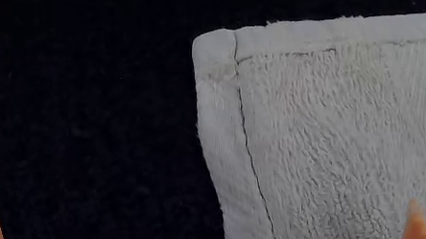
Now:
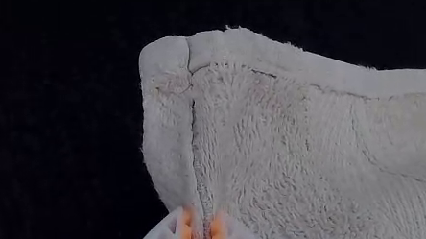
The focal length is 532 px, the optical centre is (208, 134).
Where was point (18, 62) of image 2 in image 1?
[146, 218]
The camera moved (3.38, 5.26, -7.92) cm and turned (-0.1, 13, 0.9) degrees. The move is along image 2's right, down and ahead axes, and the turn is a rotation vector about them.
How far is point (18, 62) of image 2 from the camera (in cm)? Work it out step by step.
In image 1: (146, 218)
Lens distortion: too large to triangulate
Depth ≈ 20.9 cm
